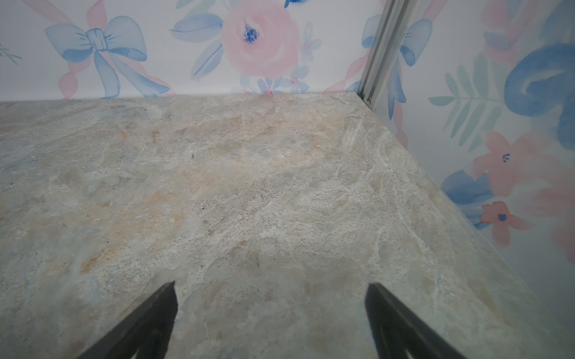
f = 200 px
**Out of the surface at (189, 284) and the surface at (409, 322), which one is the farther away? Tell me briefly.**
Farther: the surface at (189, 284)

**How far does the surface at (123, 20) lie from the point of view of this shot? A rough figure will do. Tell me briefly.**
Around 13 in.

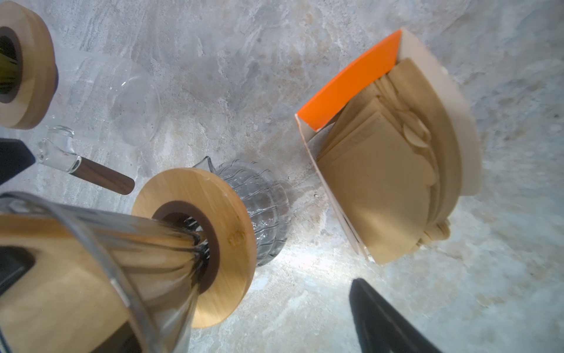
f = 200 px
**Out of the surface at (122, 84) and the surface at (486, 102), which one is the farther away? Tell me briefly.**
Farther: the surface at (122, 84)

**How far does the surface at (240, 219) lie from the point of view of this shot? A rough figure will do. Tell me briefly.**
Around 5 in.

